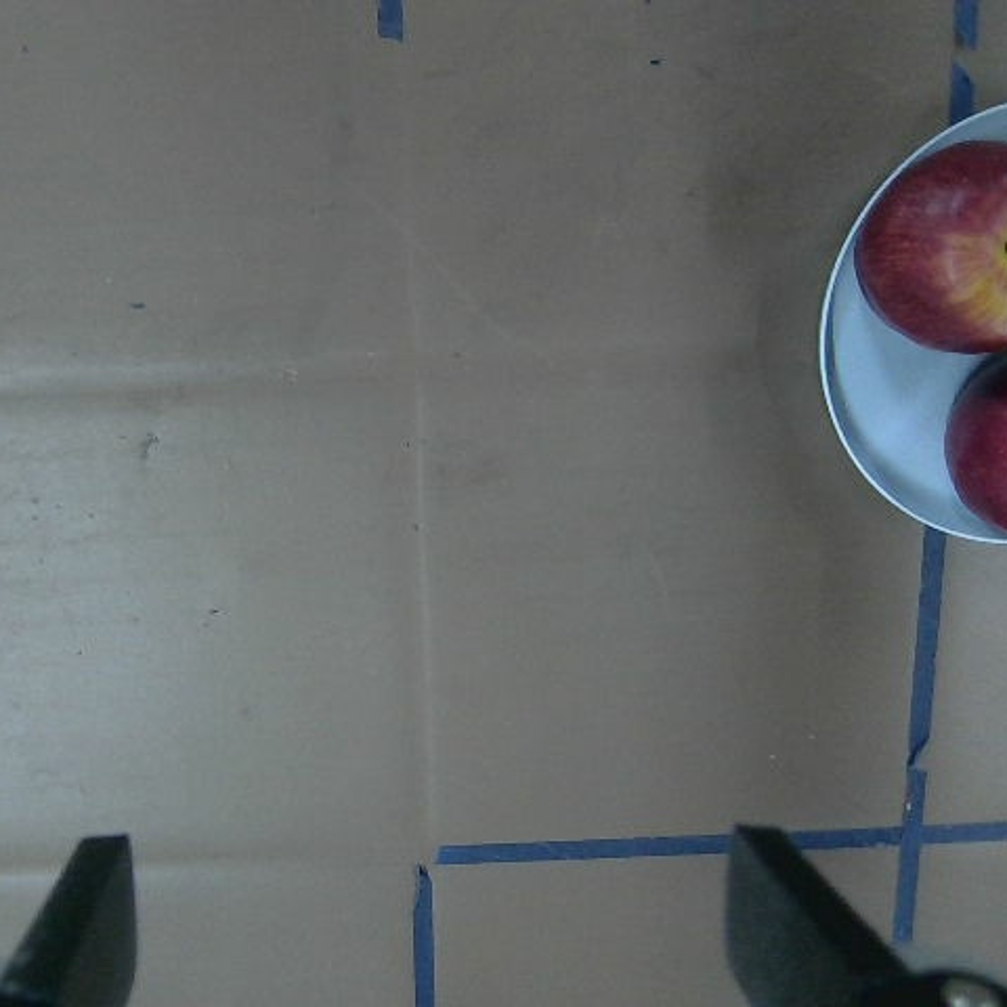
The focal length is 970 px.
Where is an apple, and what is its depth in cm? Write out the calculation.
Pixel: (938, 246)
Endpoints: (936, 152), (936, 347)
Size in pixels = 347 - 152 = 195 px
Physical size: about 7.2 cm
Distance from the camera = focal length * physical size / size in pixels = 970 * 7.2 / 195 = 35.8 cm
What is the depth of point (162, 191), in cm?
40.8
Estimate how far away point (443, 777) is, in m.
0.461
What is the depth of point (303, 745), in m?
0.458
